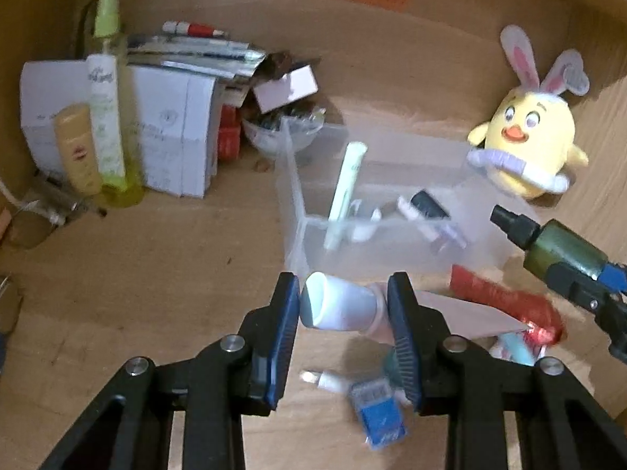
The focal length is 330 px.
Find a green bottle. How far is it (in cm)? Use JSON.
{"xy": [111, 88], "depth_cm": 21.2}
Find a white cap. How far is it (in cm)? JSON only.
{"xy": [334, 303], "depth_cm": 10.5}
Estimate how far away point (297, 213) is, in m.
0.227
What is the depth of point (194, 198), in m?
0.323
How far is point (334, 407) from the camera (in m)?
0.192
